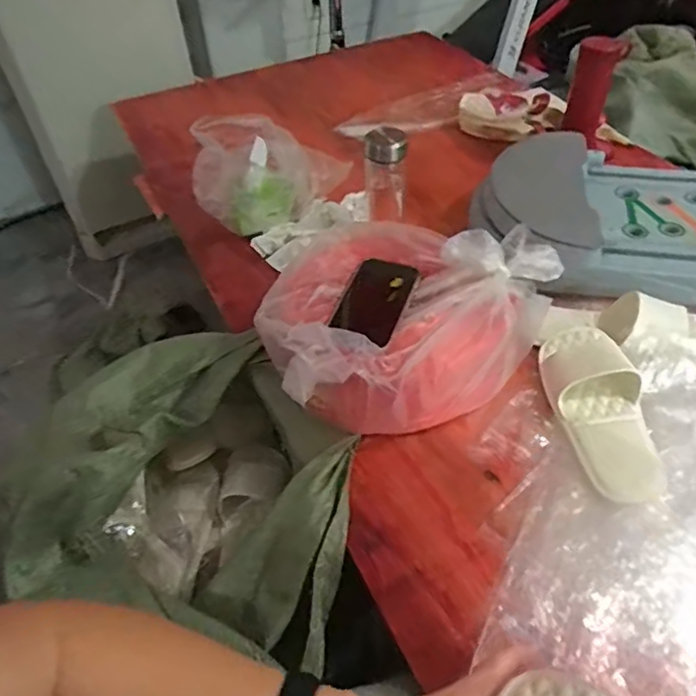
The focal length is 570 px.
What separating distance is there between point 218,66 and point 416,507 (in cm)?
169.0

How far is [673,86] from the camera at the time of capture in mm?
1493

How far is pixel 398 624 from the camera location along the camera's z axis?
544 mm

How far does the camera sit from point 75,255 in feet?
5.755

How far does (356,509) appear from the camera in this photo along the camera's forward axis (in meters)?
0.662

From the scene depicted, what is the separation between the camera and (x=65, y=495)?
638mm

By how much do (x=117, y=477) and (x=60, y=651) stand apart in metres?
0.293

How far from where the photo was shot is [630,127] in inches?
57.16

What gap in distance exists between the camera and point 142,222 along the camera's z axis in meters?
1.669

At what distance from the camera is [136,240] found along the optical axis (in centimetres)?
169.9

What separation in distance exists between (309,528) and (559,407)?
1.081 feet

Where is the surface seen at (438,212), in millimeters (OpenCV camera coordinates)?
(158, -236, 1003)

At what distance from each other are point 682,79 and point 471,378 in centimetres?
130.9

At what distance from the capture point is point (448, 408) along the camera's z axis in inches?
27.15

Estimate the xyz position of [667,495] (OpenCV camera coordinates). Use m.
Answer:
(0.341, 0.157, 0.615)

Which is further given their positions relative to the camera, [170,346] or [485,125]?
[485,125]

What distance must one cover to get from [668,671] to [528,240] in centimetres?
47.6

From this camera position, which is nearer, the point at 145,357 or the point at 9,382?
the point at 145,357

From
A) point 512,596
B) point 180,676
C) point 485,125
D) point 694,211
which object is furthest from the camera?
point 485,125

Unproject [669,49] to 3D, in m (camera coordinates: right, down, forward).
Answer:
(0.847, -0.786, 1.513)

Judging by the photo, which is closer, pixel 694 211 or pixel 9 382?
pixel 694 211

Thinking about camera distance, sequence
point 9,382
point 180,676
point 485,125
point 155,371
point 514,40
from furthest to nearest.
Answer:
1. point 514,40
2. point 9,382
3. point 485,125
4. point 155,371
5. point 180,676

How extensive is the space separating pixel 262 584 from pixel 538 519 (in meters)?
0.307
